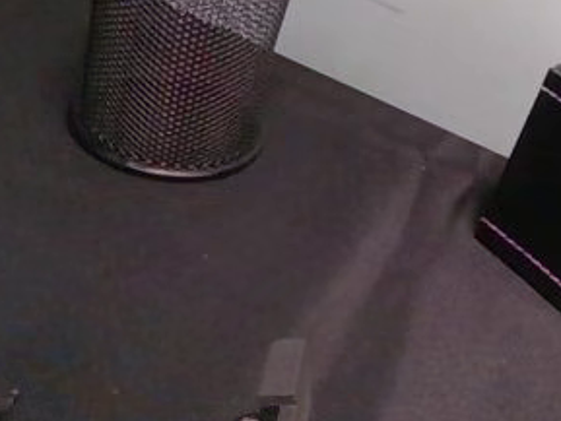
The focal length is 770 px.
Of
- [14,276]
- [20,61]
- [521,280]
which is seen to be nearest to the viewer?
[14,276]

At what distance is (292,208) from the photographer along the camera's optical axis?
34.8 cm

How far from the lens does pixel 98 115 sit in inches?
13.43

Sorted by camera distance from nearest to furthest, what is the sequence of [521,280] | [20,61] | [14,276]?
1. [14,276]
2. [521,280]
3. [20,61]

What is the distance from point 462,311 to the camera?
1.041ft

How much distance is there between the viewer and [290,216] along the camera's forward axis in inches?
13.54

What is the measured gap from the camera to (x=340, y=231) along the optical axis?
342 millimetres

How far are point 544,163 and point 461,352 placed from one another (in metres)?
0.089

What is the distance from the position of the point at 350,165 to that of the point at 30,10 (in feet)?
0.656

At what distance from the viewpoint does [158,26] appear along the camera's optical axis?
11.88 inches

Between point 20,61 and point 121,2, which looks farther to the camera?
point 20,61

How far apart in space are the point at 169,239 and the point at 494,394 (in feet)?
0.455

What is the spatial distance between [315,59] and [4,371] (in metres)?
0.544

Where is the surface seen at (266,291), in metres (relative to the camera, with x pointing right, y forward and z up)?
(-0.004, 0.305, -0.031)

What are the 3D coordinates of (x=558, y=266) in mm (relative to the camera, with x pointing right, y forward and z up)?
(122, 328, -26)

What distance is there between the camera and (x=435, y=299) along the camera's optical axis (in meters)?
0.320

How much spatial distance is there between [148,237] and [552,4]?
0.445m

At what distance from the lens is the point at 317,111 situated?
1.378ft

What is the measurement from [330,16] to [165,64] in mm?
437

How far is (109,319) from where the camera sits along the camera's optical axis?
0.919 ft

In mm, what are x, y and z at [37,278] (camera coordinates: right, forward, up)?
(-83, 288, -23)

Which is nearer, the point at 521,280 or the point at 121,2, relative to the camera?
the point at 121,2
